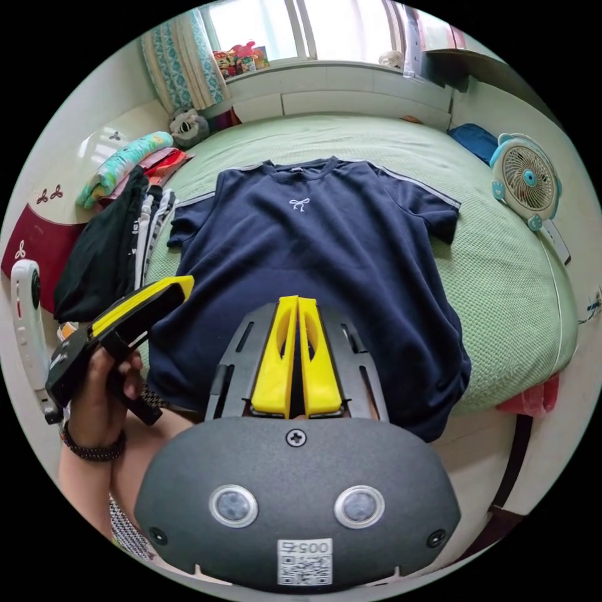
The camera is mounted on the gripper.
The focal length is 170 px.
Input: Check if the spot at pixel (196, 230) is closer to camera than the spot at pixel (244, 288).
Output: nope
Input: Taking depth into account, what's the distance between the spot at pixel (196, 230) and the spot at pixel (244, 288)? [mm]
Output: ~212 mm
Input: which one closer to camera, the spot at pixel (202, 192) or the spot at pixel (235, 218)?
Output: That would be the spot at pixel (235, 218).
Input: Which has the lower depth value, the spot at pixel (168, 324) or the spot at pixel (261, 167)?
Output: It looks like the spot at pixel (168, 324) is nearer.
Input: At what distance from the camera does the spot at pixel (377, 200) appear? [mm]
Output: I'd estimate 277 mm.
